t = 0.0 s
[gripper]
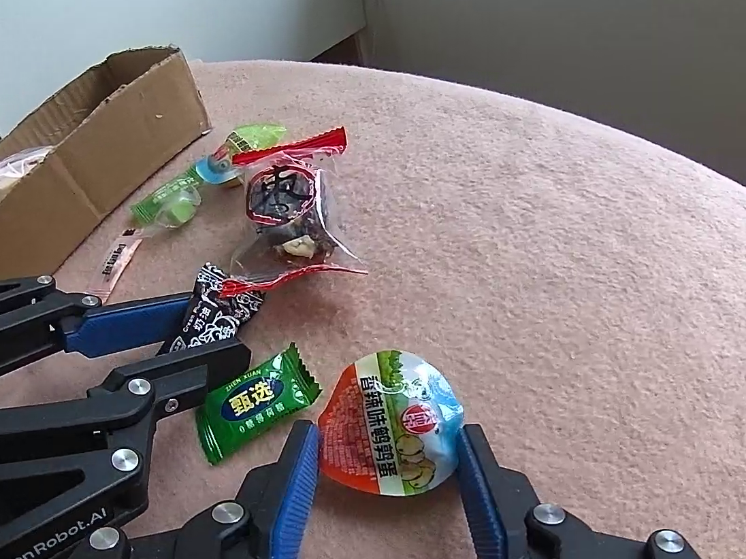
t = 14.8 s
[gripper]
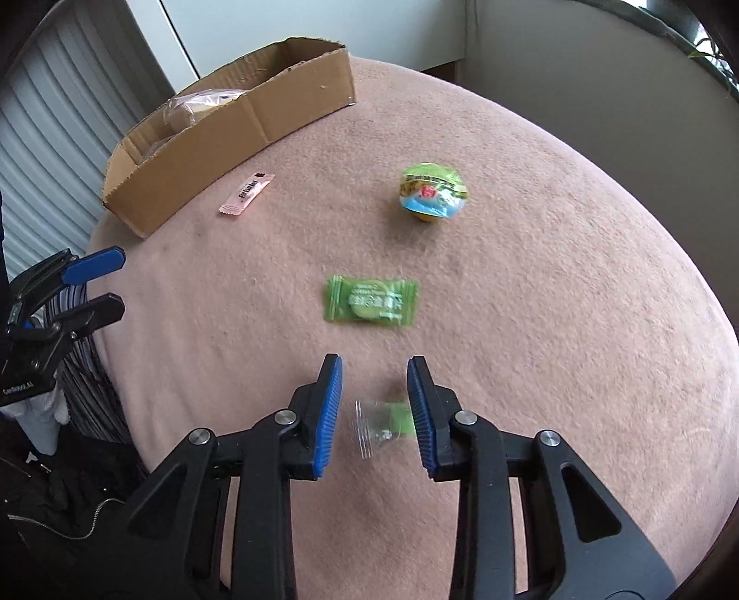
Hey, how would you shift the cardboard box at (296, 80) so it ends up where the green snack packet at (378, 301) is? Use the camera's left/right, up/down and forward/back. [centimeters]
right 6.6 cm, down 17.9 cm, back 3.7 cm
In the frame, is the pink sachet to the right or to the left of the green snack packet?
left
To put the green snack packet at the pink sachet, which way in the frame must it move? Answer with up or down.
up
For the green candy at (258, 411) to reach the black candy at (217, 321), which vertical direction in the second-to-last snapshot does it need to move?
up
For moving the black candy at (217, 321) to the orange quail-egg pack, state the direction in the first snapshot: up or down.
down
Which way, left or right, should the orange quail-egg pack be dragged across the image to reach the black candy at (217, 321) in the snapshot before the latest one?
left
